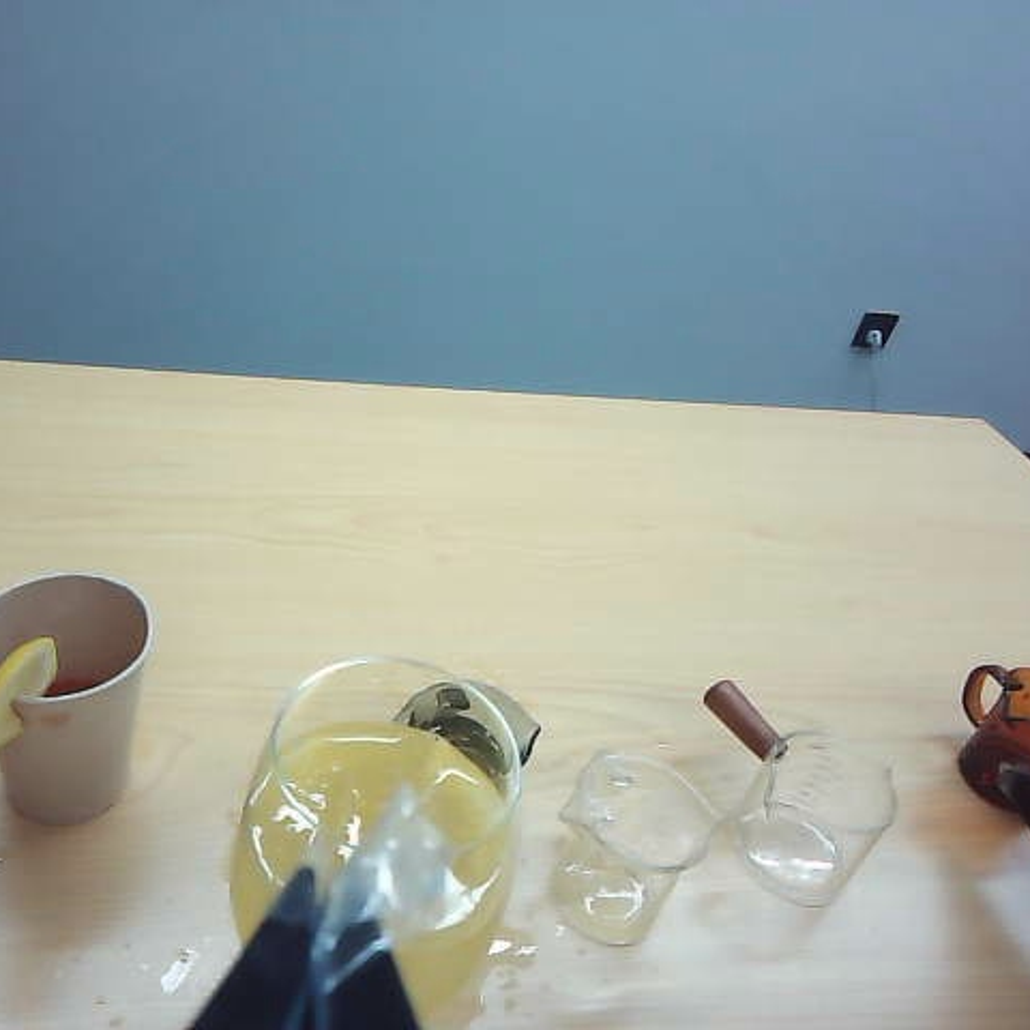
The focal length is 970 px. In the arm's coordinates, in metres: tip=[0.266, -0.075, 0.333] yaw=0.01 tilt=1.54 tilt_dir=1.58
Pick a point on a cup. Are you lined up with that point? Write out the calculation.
Cup: at (65, 771)
Going straight down, the gripper lands: below the image
Offset right in the image ≈ -0.113 m
Offset up in the image ≈ 0.235 m
Image right, in the arm's axes = (cos(yaw), sin(yaw)) = (cos(0.01), sin(0.01)) = (1.000, 0.010)
Image up, in the arm's axes = (-sin(yaw), cos(yaw)) = (-0.010, 1.000)
Move = offset right · image right + offset up · image up = -0.113 · (1.000, 0.010) + 0.235 · (-0.010, 1.000) = (-0.115, 0.234) m
Target = tip + move = (0.266, -0.075) + (-0.115, 0.234) = (0.151, 0.159) m
Length of the move = √((-0.115)² + 0.234²) = 0.261 m
Lined up (within 0.02 m)? 0.261 ≥ 0.02, so no
